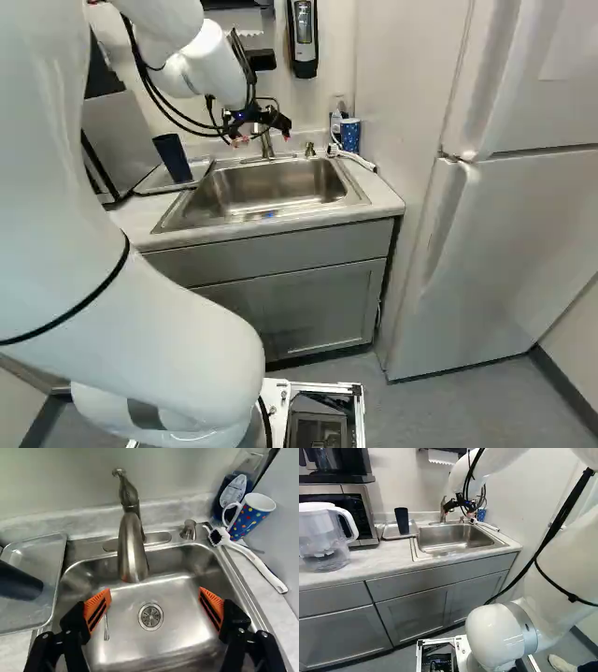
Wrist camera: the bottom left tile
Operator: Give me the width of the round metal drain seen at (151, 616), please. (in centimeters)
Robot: 11.2 centimeters
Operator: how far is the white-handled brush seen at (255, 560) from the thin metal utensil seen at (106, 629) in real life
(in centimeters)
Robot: 62.8 centimeters
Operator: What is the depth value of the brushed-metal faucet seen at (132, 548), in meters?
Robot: 0.168 meters
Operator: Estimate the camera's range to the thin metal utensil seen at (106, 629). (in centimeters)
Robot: 47.9 centimeters
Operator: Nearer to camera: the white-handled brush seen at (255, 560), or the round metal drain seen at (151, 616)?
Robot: the white-handled brush
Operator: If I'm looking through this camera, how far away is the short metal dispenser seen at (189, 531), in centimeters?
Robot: 41.7 centimeters
